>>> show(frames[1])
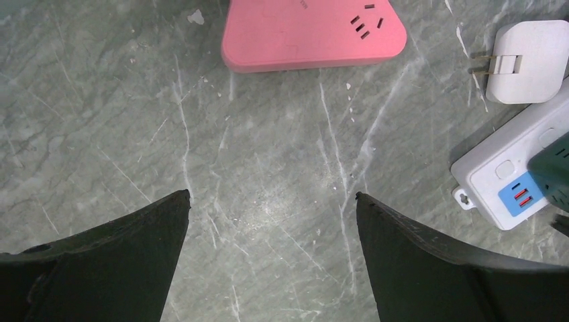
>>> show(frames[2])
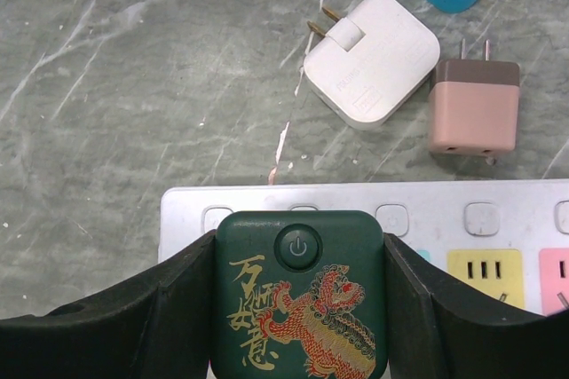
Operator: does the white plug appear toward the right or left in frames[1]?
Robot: Right.
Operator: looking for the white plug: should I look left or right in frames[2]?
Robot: Right.
